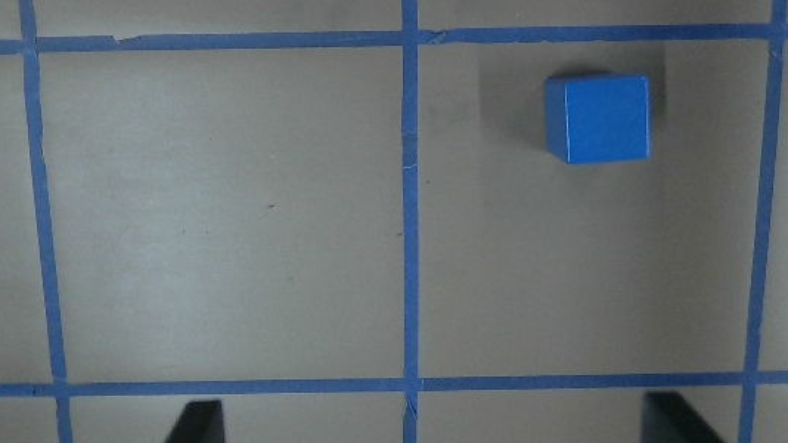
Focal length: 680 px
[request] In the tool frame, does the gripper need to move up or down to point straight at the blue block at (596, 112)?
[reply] Up.
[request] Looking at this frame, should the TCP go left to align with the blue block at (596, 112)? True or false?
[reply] False.
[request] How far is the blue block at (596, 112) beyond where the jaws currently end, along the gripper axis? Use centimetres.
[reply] 24.7 cm.
